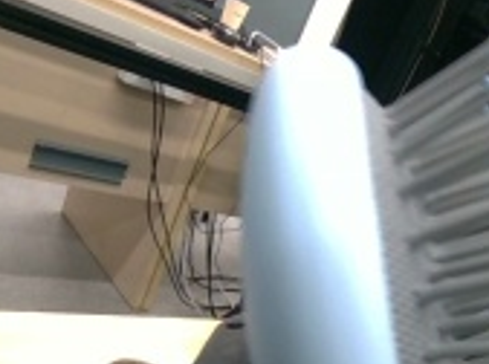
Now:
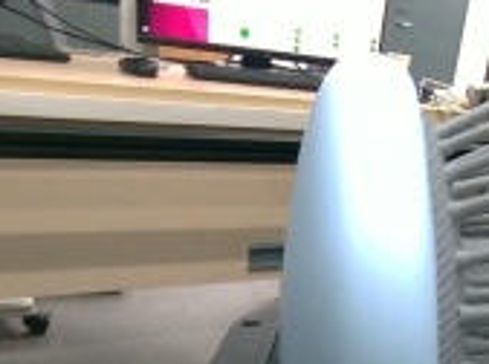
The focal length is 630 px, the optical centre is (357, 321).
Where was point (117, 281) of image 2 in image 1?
out of view
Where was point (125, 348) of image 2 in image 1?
out of view
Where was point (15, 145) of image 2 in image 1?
out of view
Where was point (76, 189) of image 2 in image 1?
out of view
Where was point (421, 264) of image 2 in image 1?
moved
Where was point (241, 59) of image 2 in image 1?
out of view
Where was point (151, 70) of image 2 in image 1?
out of view
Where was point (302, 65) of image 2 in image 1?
out of view
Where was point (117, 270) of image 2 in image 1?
out of view
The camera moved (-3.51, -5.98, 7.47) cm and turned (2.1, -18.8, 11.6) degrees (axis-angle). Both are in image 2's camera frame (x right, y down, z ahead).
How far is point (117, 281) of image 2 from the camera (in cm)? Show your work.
Match in image 1: out of view, so can't triangulate
Estimated depth ≈ 130.6 cm
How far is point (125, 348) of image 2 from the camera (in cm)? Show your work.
Match in image 1: out of view, so can't triangulate
Estimated depth ≈ 170.9 cm
